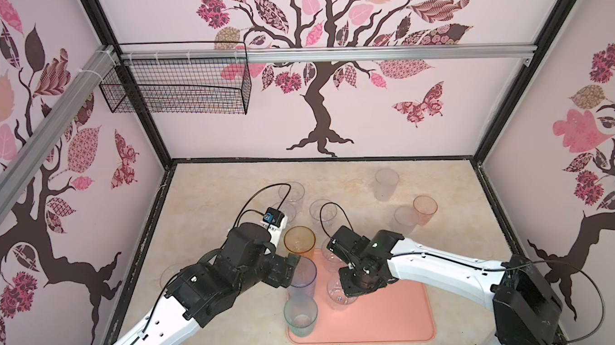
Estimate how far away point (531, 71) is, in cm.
97.2
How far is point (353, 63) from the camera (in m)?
0.999
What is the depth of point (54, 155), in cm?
73.2
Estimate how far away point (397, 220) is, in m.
0.971
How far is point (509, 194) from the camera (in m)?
1.169
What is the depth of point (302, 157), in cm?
125.2
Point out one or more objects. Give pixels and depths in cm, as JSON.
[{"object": "teal plastic cup", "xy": [300, 313], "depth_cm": 85.7}, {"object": "orange-pink cup", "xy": [422, 204], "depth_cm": 101.5}, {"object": "black wire basket", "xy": [147, 78], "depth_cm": 96.2}]
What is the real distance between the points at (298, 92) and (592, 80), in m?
0.768
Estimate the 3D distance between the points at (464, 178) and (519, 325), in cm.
82.1
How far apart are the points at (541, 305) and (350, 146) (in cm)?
85.0
